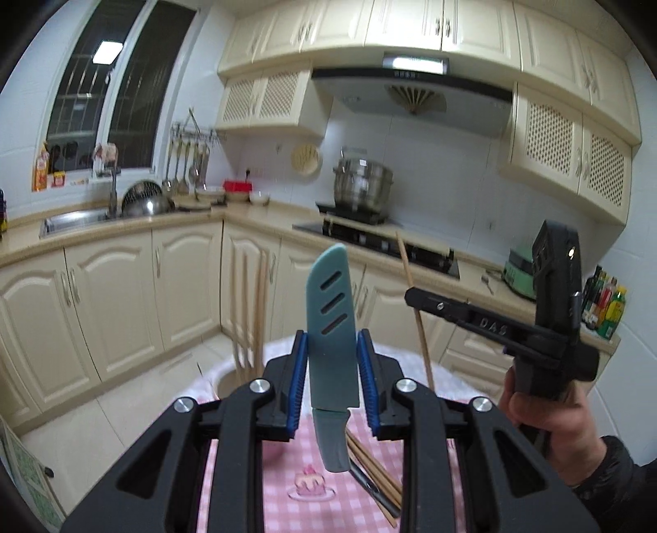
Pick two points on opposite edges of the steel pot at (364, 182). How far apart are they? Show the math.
Physical span ≈ 26.8 cm
Edges: (334, 182), (390, 188)
Apparent span = sqrt((390 - 334)^2 + (188 - 182)^2) = 56 px
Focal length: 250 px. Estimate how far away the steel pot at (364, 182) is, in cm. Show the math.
Distance from the camera = focal length * physical span / apparent span = 250 * 26.8 / 56 = 119.6 cm
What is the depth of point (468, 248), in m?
1.28
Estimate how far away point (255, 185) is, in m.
1.82
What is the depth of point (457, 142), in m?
1.16
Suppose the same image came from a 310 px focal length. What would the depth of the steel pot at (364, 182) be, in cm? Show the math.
Distance from the camera = focal length * physical span / apparent span = 310 * 26.8 / 56 = 148.4 cm
